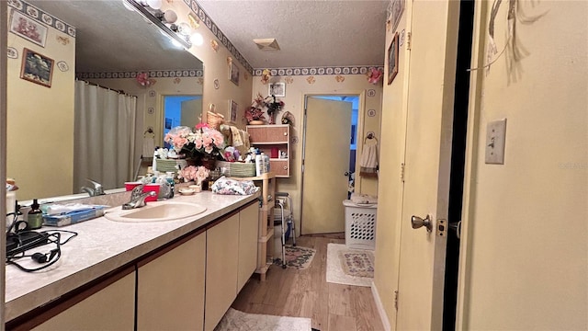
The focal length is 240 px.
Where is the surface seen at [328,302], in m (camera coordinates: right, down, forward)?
(0.27, 1.07, 1.90)

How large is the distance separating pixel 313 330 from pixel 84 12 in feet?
7.10

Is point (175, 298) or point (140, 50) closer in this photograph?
point (175, 298)

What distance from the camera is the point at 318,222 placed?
3.49 m

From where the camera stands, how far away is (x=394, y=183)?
1.56m

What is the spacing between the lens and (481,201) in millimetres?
652

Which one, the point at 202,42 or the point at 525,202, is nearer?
the point at 525,202

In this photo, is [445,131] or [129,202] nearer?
[445,131]

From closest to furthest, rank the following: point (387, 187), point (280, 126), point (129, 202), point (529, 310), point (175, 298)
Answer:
point (529, 310) → point (175, 298) → point (129, 202) → point (387, 187) → point (280, 126)

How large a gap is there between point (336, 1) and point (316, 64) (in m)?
1.32

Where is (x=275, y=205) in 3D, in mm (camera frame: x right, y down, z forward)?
(-215, 457, 2777)

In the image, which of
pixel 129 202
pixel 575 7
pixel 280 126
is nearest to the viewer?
pixel 575 7

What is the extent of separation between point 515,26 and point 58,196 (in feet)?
5.53

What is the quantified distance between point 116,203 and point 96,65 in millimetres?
716

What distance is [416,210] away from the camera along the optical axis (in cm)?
105

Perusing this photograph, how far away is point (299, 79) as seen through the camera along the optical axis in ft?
11.0

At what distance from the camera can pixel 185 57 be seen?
6.17ft

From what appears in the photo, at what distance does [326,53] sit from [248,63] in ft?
3.42

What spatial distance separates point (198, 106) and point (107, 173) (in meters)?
0.94

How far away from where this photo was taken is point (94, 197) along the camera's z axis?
3.95 feet

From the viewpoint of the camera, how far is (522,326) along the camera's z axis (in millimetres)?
497

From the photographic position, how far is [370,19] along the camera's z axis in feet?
6.96

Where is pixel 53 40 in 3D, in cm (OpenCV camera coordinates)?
(-100, -52, 101)
